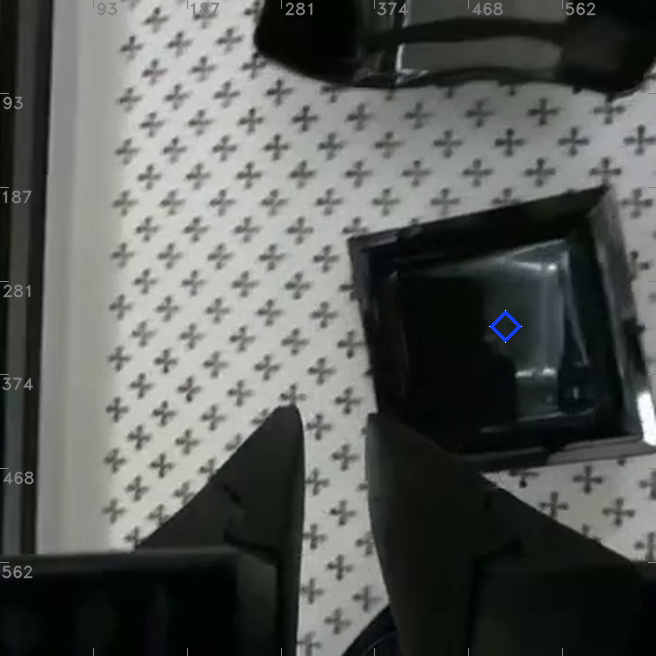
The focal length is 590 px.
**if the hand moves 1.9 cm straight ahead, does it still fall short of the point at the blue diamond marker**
yes

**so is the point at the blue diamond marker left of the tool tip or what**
no

